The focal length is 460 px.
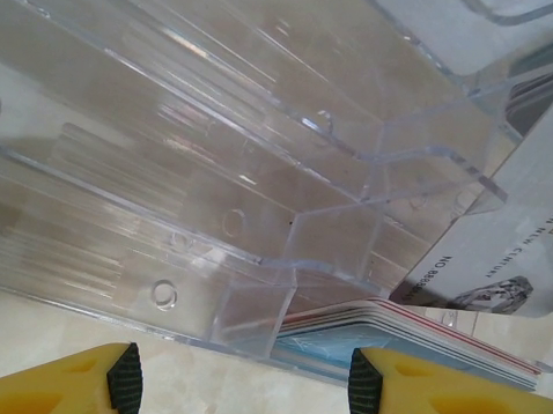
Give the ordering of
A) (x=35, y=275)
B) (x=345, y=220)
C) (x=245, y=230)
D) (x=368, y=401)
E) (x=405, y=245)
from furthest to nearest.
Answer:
(x=405, y=245), (x=345, y=220), (x=245, y=230), (x=35, y=275), (x=368, y=401)

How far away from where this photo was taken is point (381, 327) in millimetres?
107

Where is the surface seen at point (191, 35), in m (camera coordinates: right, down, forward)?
(-0.025, -0.051, 0.133)

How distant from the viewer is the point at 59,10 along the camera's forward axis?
0.364 feet

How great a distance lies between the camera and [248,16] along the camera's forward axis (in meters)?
0.144

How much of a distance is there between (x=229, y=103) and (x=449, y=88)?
0.114 m

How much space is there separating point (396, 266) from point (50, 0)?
0.152m

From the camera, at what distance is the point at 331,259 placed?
168 mm

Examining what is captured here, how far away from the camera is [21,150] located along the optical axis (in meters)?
0.107

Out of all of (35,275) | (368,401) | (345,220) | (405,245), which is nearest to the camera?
(368,401)

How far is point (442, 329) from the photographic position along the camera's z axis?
12.1 cm

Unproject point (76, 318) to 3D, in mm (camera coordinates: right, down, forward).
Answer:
(-52, 29, 116)

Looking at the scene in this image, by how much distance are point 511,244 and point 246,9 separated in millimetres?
103

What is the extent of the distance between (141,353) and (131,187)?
47mm

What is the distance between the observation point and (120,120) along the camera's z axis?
0.397 ft

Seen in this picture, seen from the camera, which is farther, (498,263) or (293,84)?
(293,84)

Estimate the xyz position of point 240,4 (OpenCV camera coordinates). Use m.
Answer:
(-0.012, -0.064, 0.143)

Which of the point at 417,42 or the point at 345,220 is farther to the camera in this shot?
the point at 417,42

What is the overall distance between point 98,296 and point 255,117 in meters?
0.072

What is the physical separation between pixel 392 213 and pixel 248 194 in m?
0.069

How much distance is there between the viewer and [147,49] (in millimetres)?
125

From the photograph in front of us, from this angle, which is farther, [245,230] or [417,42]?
[417,42]

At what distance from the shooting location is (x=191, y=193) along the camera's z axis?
0.134m
